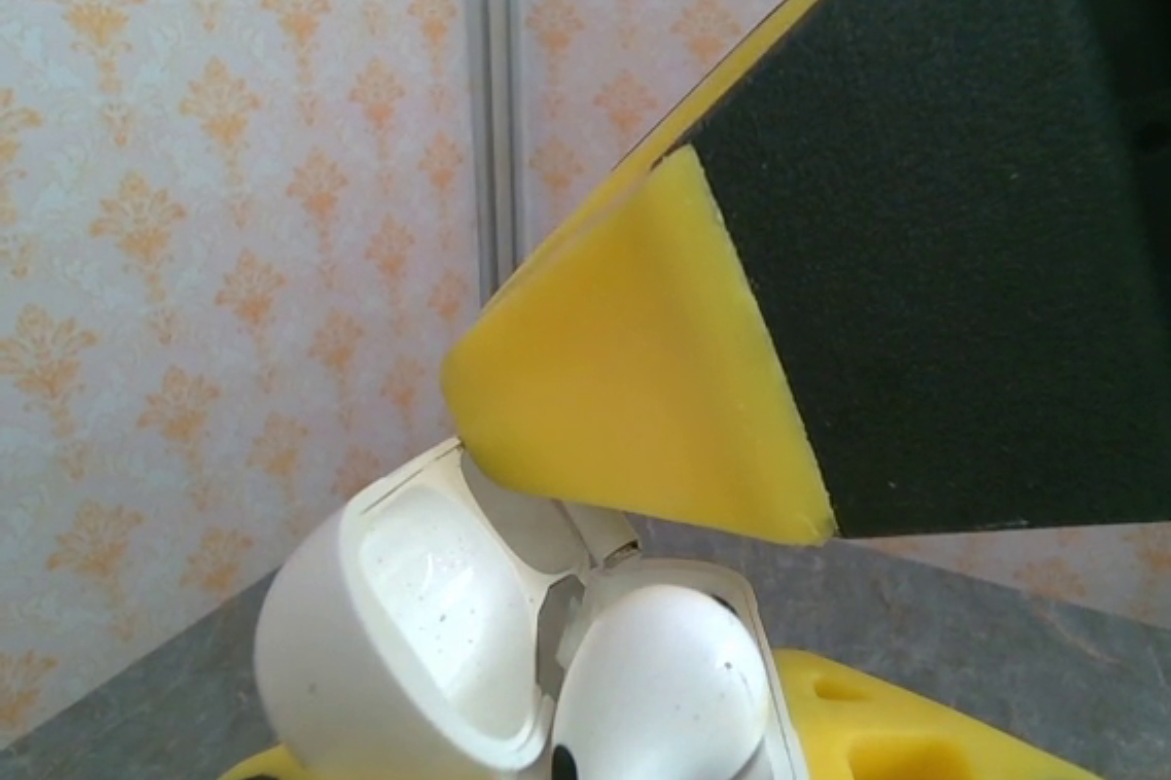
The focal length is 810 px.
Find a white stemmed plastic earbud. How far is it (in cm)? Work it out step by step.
Location: (661, 721)
Endpoints: (560, 694), (760, 738)
Apparent span = sqrt((760 - 560)**2 + (738 - 694)**2) = 205 px
Actual span ~ 1.6 cm
Distance from the camera = focal length * actual span / apparent span = 810 * 1.6 / 205 = 6.3 cm
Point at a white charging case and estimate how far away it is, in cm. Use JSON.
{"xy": [422, 622], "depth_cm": 6.0}
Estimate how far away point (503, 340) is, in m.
0.08
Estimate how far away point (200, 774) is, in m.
0.46
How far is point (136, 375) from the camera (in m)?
0.50
